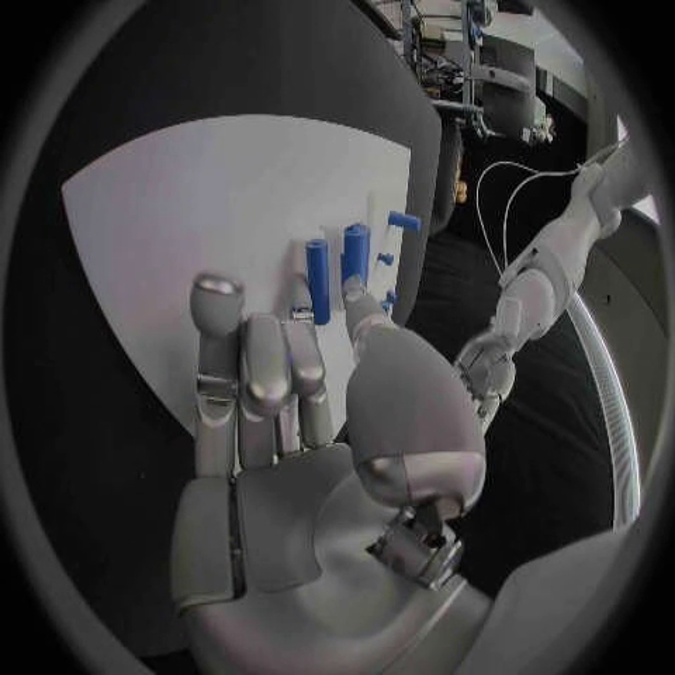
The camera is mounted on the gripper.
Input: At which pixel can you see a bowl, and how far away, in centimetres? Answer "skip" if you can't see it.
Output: skip
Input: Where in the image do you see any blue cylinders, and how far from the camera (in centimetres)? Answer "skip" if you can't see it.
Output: (319, 279), 13.3 centimeters
